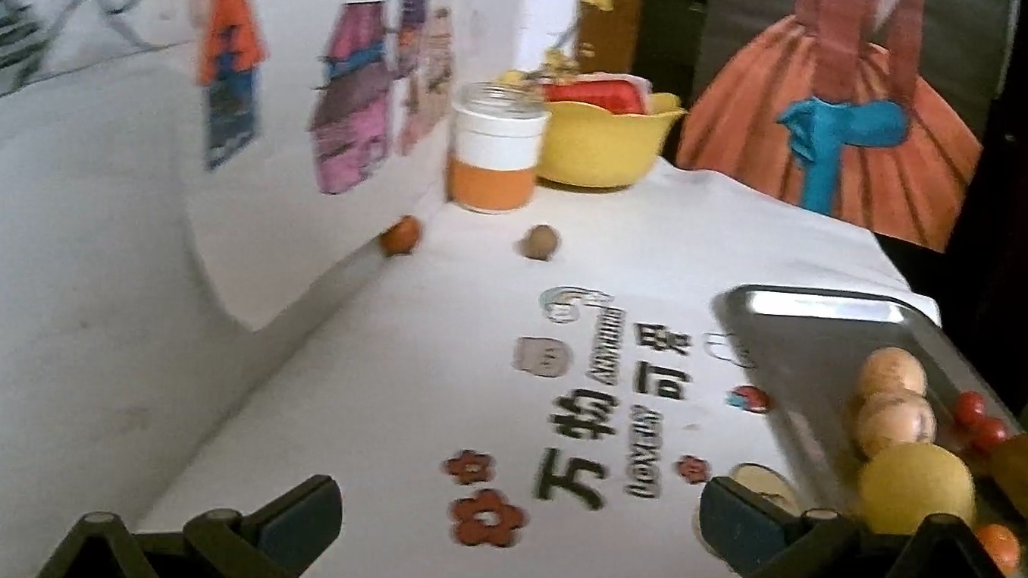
Does the tray seen at <808, 343> have to move left or right to be centred horizontally in the picture?
A: right B: left
B
With the orange-and-white jar as the fixed target, is the small brown fruit seen at <543, 237> moved down or up in the image?
A: up B: down
A
Getting the tray seen at <808, 343> to the small brown fruit seen at <543, 237> means moving it which way on screen, right or left?
A: left B: right
A
Based on the photo, is the orange-and-white jar too wide to grip with fingers that open to 20 cm?
A: No B: Yes
A
